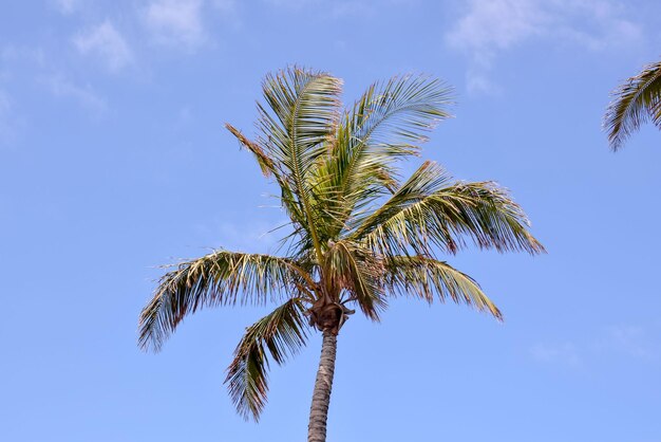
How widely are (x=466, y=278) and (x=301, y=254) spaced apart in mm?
2407

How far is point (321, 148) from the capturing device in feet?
53.2

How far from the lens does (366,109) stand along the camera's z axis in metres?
16.4

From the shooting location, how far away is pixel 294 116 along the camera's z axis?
16.1 m

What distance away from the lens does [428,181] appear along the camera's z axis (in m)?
15.8

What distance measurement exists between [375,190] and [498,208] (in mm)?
1890

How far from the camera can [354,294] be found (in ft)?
49.4

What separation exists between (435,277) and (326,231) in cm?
170

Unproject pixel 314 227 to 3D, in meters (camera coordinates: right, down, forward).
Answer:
(-0.23, 0.10, 15.64)

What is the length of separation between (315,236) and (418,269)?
1577 millimetres

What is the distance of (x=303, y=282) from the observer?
51.7ft

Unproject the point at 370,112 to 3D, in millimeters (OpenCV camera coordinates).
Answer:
(591, -1615, 16406)

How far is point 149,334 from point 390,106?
192 inches

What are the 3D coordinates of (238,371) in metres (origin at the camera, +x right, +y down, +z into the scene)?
(-1.38, 2.26, 16.48)

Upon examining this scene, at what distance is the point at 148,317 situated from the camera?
15797 millimetres

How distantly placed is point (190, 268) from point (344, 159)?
2.78 metres

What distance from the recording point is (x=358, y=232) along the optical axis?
15.7 m

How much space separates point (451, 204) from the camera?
15.1 m
